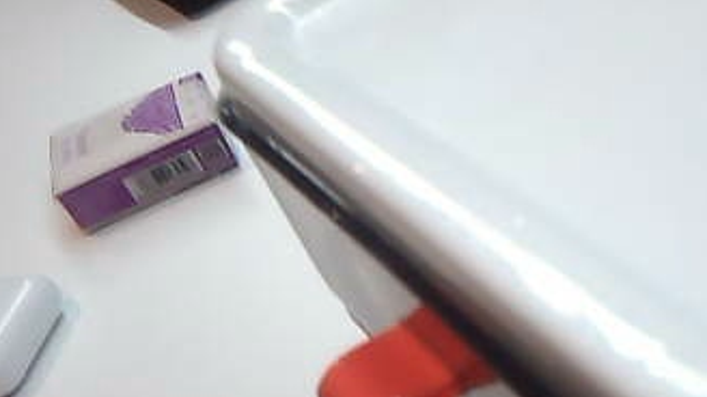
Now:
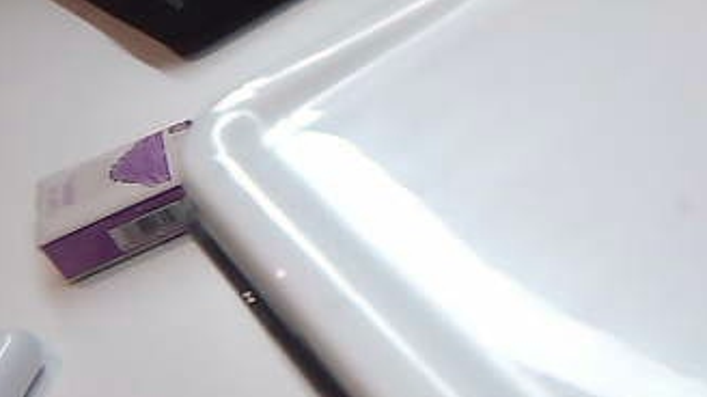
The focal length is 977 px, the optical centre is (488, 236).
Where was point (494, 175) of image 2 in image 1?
[528, 46]
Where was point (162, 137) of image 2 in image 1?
[173, 87]
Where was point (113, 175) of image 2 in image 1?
[126, 126]
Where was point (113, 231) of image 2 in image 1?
[127, 181]
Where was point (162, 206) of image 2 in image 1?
[177, 154]
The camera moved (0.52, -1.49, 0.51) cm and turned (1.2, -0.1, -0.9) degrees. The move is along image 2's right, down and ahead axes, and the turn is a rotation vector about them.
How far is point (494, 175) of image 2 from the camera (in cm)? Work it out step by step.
Match in image 1: (528, 46)
Lens distortion: small
Corrected for the turn = (528, 46) rotated by (-1.2, 0.1, 0.9) degrees = (532, 68)
Disparity in y = 68 - 175 = -107 px
Pixels from centre = 68 - 236 = -168 px
Depth = (focal length · move down - pixels from centre · move ahead) / disparity = (977 · (-1.49) - (-168) · 0.51) / (-107) = (-1455.73 - (-85.68)) / (-107) = -1370.05 / (-107) = 12.8 cm
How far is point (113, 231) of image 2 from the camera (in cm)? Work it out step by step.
Match in image 1: (127, 181)
Lens distortion: small
Corrected for the turn = (127, 181) rotated by (-1.2, 0.1, 0.9) degrees = (130, 196)
Disparity in y = 196 - 231 = -35 px
Pixels from centre = 196 - 236 = -40 px
Depth = (focal length · move down - pixels from centre · move ahead) / disparity = (977 · (-1.49) - (-40) · 0.51) / (-35) = (-1455.73 - (-20.4)) / (-35) = -1435.33 / (-35) = 41.0 cm
